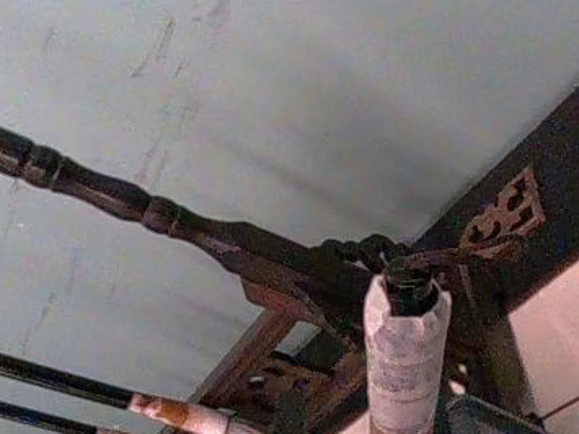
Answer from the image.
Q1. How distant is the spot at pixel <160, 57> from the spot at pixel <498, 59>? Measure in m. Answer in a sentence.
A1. My estimate is 0.16 m.

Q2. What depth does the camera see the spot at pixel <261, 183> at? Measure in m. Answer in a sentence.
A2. I'd say 0.37 m.

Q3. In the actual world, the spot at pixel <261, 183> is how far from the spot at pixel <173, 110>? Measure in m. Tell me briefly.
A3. Best guess: 0.07 m.

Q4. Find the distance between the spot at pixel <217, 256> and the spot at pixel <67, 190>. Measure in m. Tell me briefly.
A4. approx 0.05 m

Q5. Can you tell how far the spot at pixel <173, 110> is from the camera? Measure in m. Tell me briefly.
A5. 0.33 m from the camera.

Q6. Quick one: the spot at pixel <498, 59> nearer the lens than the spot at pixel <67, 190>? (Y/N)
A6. N

